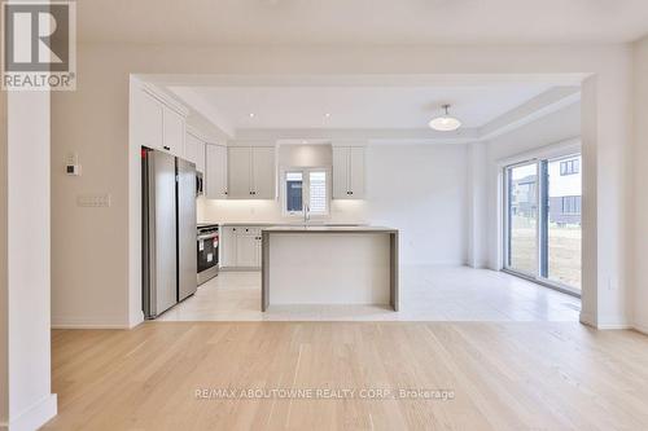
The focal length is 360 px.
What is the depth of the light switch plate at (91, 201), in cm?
336.9
